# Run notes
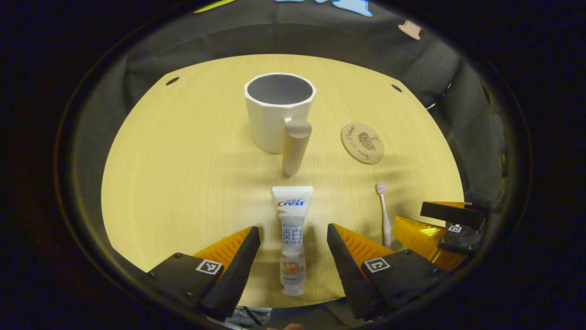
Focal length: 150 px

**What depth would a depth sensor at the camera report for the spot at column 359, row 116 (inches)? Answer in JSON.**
{"value_in": 13.1}

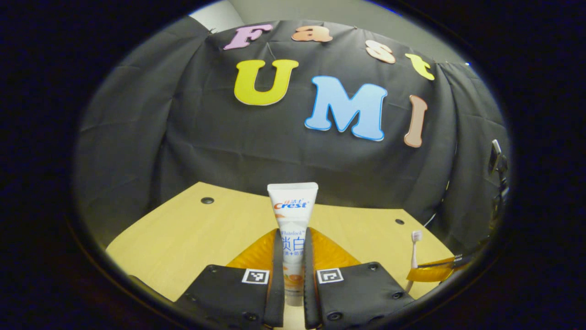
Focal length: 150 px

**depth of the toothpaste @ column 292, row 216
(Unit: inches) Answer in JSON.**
{"value_in": 4.5}

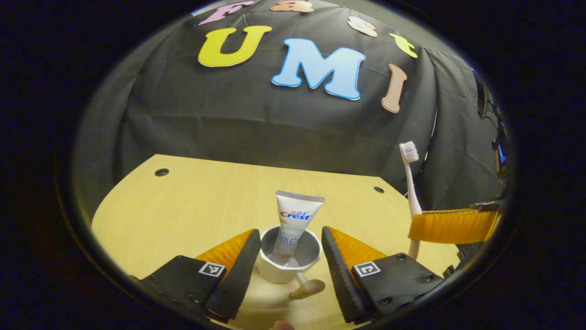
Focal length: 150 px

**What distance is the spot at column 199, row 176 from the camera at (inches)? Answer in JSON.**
{"value_in": 16.5}

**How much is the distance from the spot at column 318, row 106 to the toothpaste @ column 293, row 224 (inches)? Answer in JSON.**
{"value_in": 22.4}

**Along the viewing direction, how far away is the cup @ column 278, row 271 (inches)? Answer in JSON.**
{"value_in": 5.7}

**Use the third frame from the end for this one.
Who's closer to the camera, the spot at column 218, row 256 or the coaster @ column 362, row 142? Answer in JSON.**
{"value": "spot at column 218, row 256"}

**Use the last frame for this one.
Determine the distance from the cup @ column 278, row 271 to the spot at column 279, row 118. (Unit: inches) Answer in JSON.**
{"value_in": 22.8}

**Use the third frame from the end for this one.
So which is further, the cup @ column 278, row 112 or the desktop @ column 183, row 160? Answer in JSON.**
{"value": "desktop"}

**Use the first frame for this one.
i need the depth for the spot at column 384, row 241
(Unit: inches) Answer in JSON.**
{"value_in": 8.5}

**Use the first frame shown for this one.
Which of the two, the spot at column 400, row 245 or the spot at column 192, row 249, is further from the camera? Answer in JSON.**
{"value": "spot at column 400, row 245"}

